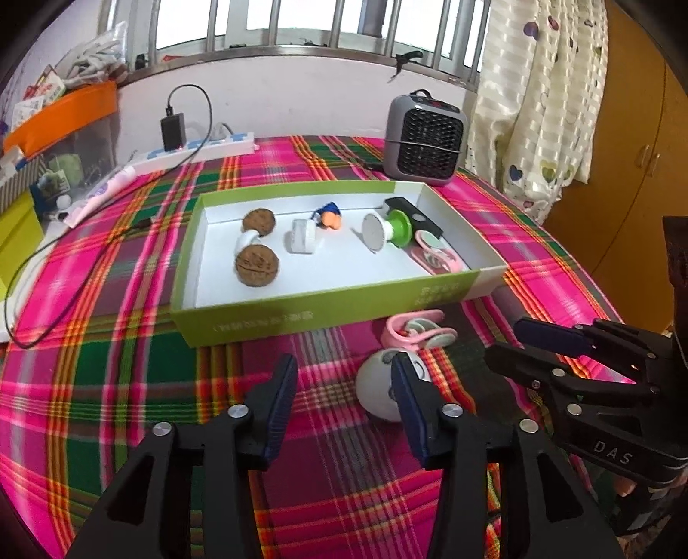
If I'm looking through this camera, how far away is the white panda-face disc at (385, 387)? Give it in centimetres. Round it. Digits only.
12
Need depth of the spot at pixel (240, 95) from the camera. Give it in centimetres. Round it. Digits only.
42
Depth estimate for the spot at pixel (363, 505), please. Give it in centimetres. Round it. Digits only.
10
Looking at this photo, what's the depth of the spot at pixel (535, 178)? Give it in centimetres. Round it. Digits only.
61
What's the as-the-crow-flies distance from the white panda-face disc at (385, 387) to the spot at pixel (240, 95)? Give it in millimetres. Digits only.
613
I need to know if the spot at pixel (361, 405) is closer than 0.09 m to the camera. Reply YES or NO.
NO
